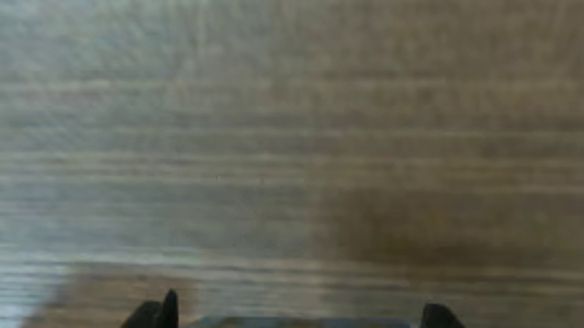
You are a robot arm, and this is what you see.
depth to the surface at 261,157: 12.9 cm
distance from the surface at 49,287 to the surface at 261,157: 5.4 cm
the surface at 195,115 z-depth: 12.9 cm
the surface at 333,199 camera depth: 12.9 cm
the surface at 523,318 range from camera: 13.0 cm
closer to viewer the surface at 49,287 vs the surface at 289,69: the surface at 289,69
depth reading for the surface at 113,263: 14.4 cm
